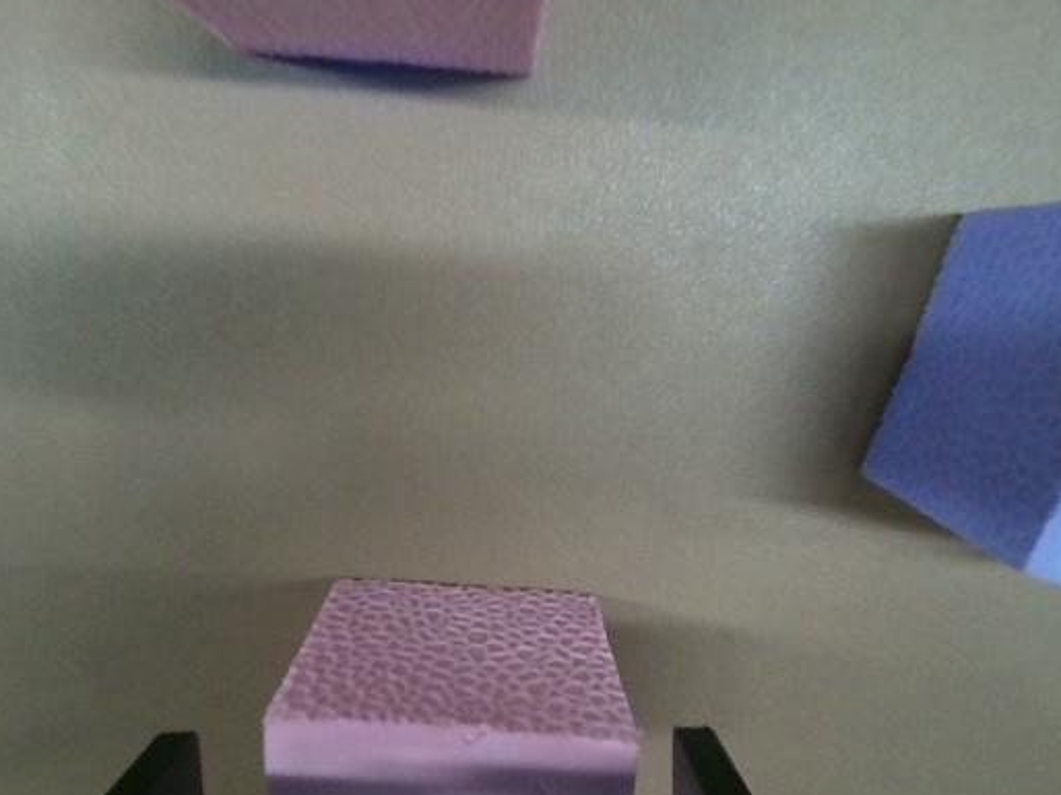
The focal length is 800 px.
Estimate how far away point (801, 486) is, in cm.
17.6
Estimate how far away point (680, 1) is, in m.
0.153
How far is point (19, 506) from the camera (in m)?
0.178
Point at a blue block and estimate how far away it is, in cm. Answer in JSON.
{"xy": [1012, 436], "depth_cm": 13.2}
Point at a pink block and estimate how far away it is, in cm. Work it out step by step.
Location: (453, 736)
Edge pixels: (267, 760), (636, 760)
Size in the image = 636 - 267 = 369 px
Actual size ≈ 5.9 cm
Distance = focal length * actual size / size in the image = 800 * 5.9 / 369 = 12.8 cm
